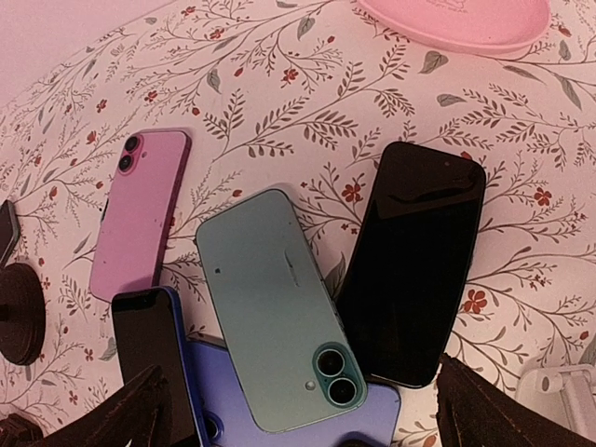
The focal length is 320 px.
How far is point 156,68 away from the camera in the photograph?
277 millimetres

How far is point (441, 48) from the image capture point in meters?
0.218

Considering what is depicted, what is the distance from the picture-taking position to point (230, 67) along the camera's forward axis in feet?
0.834

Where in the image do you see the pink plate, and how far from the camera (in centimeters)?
(456, 19), 21.9 centimeters

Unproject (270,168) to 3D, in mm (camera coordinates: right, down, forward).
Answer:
(-20, -37, 220)

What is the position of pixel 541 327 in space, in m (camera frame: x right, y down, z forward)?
(0.157, 0.069, 0.156)

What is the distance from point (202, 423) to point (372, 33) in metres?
0.323

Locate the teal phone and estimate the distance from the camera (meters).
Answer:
(275, 312), 0.181 meters

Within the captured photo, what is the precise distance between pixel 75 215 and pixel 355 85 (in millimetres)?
276

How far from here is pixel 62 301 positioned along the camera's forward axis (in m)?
0.233

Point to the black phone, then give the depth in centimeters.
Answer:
[415,260], 17.8 centimeters

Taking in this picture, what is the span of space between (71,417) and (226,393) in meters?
0.183

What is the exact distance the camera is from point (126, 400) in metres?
0.067

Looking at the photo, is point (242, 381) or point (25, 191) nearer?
point (242, 381)

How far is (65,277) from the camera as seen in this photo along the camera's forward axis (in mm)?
238

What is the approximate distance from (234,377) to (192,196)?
0.132 meters

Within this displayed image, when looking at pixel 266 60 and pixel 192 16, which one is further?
pixel 192 16

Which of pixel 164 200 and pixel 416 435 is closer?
pixel 416 435

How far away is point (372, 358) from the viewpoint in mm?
170

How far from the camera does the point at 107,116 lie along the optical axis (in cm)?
27.5
